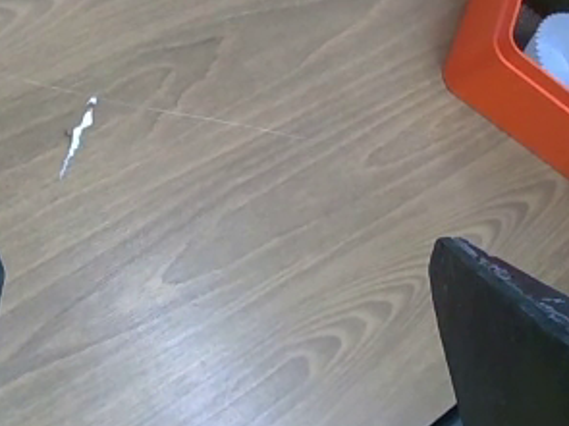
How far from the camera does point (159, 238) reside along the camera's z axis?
384mm

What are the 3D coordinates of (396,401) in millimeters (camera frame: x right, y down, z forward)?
(61, 103, 428)

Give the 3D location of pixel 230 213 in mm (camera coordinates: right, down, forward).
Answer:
(-30, 0, 407)

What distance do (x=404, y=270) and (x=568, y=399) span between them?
35.9 cm

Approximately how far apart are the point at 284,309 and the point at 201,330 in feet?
0.16

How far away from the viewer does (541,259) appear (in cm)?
51.0

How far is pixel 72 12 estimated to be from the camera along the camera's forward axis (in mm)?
393

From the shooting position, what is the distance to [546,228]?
0.52 m

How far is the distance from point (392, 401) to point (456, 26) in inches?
10.38

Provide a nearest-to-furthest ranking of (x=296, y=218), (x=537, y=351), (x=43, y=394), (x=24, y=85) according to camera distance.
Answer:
1. (x=537, y=351)
2. (x=43, y=394)
3. (x=24, y=85)
4. (x=296, y=218)

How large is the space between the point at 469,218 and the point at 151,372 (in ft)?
0.76

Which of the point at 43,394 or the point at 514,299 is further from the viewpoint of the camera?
the point at 43,394

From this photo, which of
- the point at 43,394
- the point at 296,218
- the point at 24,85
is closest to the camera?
the point at 43,394

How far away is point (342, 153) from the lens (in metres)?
0.45

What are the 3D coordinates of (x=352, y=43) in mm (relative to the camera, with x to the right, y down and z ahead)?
(42, -108, 481)

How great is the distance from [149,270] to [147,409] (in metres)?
0.07

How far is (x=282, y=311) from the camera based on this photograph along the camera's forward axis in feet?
1.34

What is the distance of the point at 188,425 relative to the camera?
14.47 inches

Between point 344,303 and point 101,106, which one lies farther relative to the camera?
point 344,303

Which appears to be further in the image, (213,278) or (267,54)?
(267,54)

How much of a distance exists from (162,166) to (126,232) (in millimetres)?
42

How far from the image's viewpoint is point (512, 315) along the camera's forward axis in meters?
0.11

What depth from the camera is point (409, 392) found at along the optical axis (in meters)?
0.43
